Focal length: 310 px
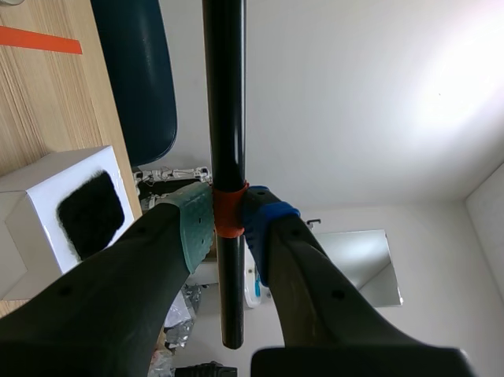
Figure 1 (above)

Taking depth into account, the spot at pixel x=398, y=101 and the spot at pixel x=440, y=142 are 54 centimetres apart.
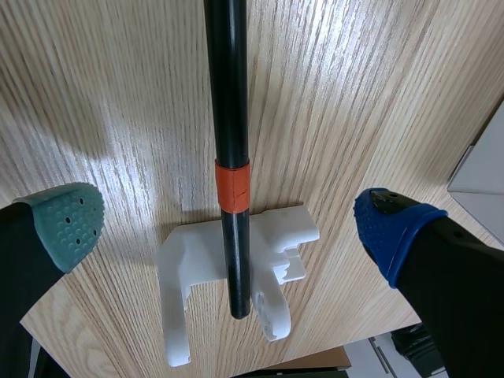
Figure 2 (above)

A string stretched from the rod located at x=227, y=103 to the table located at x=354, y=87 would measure 7 centimetres.
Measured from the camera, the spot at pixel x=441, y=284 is 7 centimetres away.
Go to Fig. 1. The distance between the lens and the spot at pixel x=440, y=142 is 197 centimetres.
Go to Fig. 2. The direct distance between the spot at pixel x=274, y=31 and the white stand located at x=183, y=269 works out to 11 centimetres.
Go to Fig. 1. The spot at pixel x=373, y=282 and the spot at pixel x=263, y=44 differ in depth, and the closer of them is the spot at pixel x=263, y=44.
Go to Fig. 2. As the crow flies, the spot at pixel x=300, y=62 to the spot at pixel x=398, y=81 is 5 centimetres.
